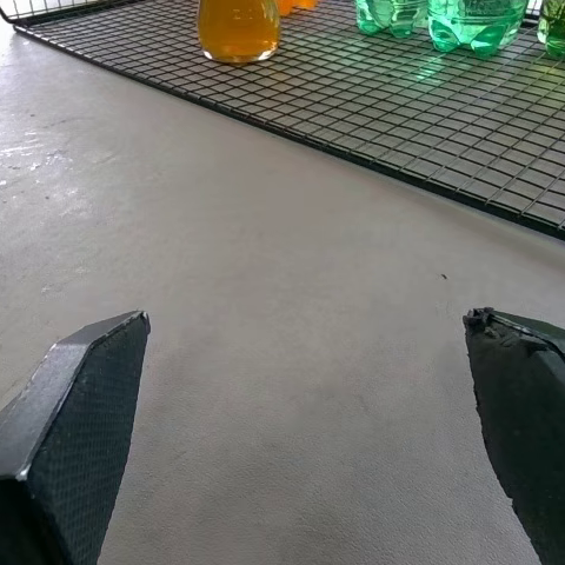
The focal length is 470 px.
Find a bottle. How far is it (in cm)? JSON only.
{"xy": [238, 30], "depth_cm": 29.1}
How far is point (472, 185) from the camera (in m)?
0.186
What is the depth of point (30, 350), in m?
0.134
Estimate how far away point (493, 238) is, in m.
0.163
